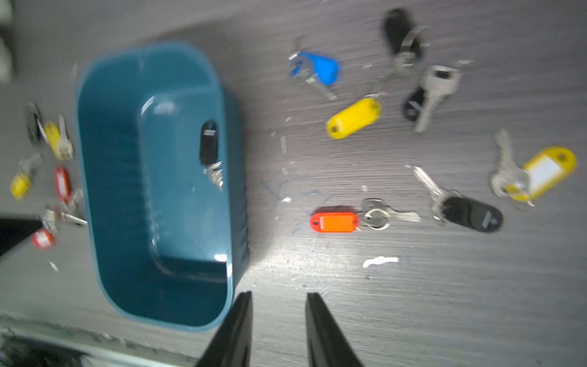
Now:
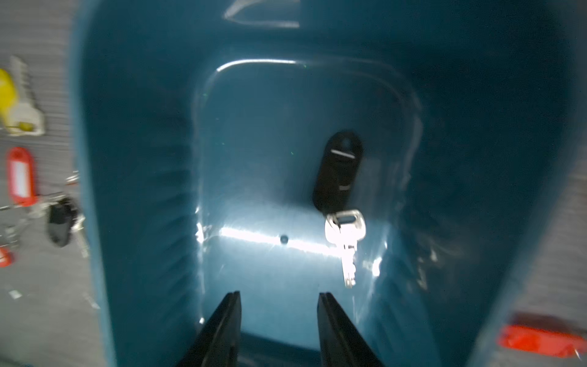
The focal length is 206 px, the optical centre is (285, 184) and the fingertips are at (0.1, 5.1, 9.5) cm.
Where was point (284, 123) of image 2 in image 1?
[181, 123]
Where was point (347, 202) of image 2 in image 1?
[217, 157]
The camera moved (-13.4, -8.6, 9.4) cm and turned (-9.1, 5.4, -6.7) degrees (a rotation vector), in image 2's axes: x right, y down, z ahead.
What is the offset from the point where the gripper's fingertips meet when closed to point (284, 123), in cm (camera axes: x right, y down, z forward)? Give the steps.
Same point in image 1: (181, 123)
Lens distortion: small
With the camera's turn undone = (181, 123) rotated by (9.1, -5.4, 6.7) degrees = (158, 66)
Shift in x = 158 - 284 = -126 px
Pixels from centre = 158 - 285 = -127 px
Depth = (focal length · move right - pixels from centre · move ahead) / shift = (206 · (-13.4) - (-127) · 9.4) / (-126) = (-2760.4 - (-1193.8)) / (-126) = -1566.6 / (-126) = 12.4 cm
Right of the camera ≈ -0.1 cm
Down from the camera ≈ -3.5 cm
Offset = (right, down, depth) - fingertips = (-0.1, -3.5, 12.4) - (0.1, 5.1, 9.5) = (-0.2, -8.6, 2.9) cm
Between the fingers? no
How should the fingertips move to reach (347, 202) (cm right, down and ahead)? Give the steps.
Same point in image 1: (217, 157)
Lens distortion: small
With the camera's turn undone = (217, 157) rotated by (9.1, -5.4, 6.7) degrees = (198, 111)
Shift in x = 198 - 347 = -149 px
Pixels from centre = 198 - 285 = -87 px
Depth = (focal length · move right - pixels from centre · move ahead) / shift = (206 · (-13.4) - (-87) · 9.4) / (-149) = (-2760.4 - (-817.8)) / (-149) = -1942.6 / (-149) = 13.0 cm
Right of the camera = (x - centre x) · depth / focal length = (347 - 285) · 13.0 / 206 = 3.9 cm
Down from the camera = (y - centre y) · depth / focal length = (202 - 184) · 13.0 / 206 = 1.1 cm
Offset = (right, down, depth) - fingertips = (3.9, 1.1, 13.0) - (0.1, 5.1, 9.5) = (3.8, -4.0, 3.5) cm
Between the fingers? no
